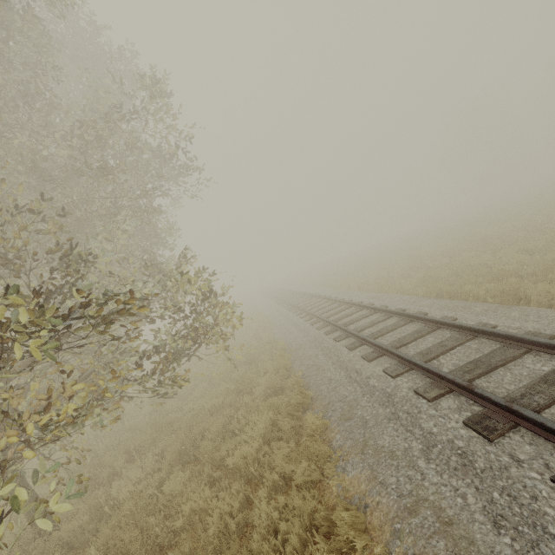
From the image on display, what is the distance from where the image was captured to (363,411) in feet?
16.8

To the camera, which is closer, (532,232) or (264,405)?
(264,405)

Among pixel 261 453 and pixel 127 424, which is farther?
pixel 127 424

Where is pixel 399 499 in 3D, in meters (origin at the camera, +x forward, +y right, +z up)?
(3.29, 1.44, -2.62)

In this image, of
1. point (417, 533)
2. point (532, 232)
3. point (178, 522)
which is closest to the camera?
point (417, 533)

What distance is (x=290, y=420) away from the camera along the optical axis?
616cm

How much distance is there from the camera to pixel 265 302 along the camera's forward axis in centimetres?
2914

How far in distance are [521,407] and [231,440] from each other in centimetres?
519

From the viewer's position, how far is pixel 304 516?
3768mm

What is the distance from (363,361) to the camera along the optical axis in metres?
6.75

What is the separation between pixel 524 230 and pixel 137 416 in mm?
19749

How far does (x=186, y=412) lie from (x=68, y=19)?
15860mm

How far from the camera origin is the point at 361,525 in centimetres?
337

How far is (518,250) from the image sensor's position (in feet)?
37.1

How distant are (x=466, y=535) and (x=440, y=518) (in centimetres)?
27

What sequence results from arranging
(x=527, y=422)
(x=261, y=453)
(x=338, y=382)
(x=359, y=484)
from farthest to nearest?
(x=338, y=382) > (x=261, y=453) > (x=359, y=484) > (x=527, y=422)

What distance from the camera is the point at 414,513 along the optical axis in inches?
120

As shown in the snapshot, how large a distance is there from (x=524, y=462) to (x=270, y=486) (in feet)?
12.0

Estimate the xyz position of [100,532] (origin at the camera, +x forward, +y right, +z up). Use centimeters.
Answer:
(520, -332, -478)

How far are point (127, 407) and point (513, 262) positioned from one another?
1582 cm

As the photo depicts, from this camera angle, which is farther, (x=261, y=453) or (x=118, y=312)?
(x=261, y=453)

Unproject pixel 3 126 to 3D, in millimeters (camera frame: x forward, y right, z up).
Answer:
(6738, -6644, 3674)
